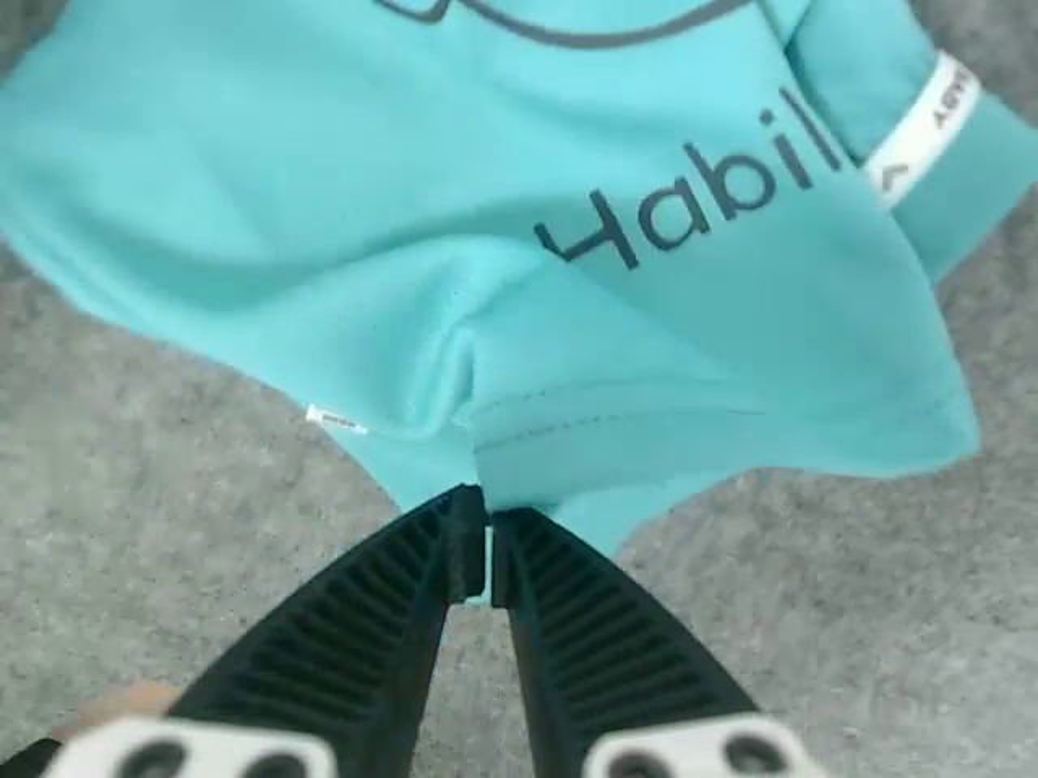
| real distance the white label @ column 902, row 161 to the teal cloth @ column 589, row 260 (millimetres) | 65 |
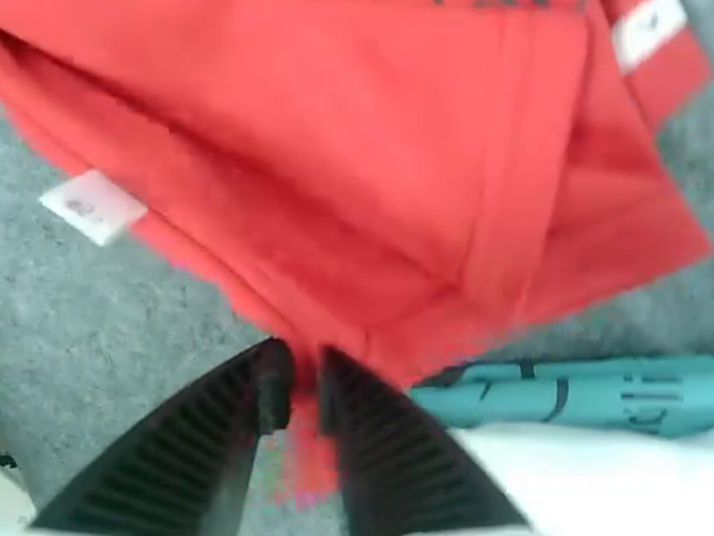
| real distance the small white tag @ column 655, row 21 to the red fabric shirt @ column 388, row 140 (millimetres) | 71 |
